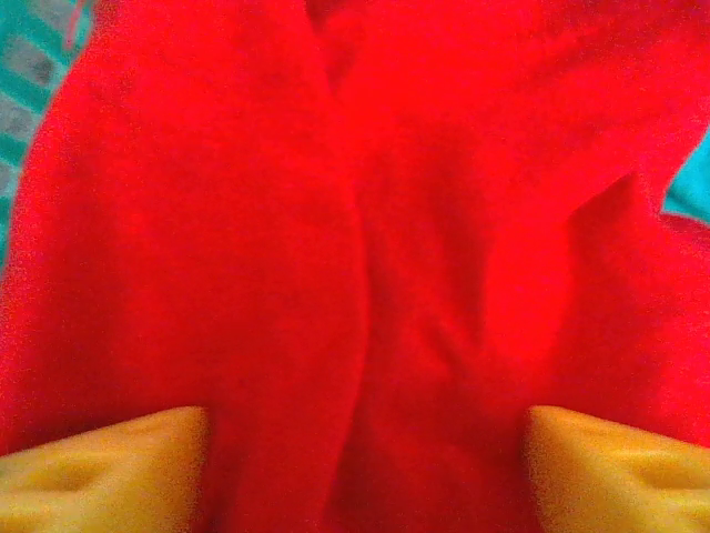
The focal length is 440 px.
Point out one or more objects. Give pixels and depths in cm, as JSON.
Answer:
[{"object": "red t-shirt", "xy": [355, 222], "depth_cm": 8.8}]

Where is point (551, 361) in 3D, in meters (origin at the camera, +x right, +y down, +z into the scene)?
(0.040, 0.020, 0.091)

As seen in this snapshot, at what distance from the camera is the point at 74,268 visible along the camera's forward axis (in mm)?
80

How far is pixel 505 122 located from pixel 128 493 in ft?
0.312

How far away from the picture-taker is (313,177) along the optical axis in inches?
3.44

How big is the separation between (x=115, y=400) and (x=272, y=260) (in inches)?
1.51

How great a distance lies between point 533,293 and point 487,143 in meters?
0.033

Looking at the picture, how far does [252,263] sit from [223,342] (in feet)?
0.053

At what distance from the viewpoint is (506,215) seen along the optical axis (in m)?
0.087

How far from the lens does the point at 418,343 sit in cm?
8.7

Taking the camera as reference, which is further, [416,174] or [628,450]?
[416,174]

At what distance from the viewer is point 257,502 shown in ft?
0.259

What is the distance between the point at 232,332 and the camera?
0.277 ft

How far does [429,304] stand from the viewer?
8.7cm

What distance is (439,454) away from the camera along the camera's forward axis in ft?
0.281

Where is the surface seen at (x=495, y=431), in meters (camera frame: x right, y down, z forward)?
(0.027, 0.033, 0.087)
